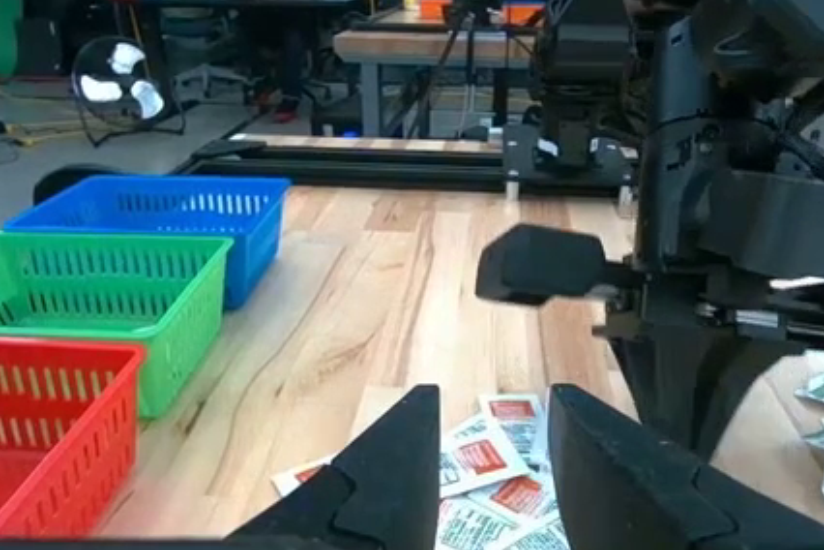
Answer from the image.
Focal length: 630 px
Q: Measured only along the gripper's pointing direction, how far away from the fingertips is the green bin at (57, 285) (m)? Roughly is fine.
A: 0.27 m.
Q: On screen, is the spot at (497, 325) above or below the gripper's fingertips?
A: Above.
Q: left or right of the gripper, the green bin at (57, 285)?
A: Left.
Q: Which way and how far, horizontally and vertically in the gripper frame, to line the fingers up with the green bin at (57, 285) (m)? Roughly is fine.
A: Left by 0.25 m, down by 0.06 m.
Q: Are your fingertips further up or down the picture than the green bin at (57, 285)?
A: Down.
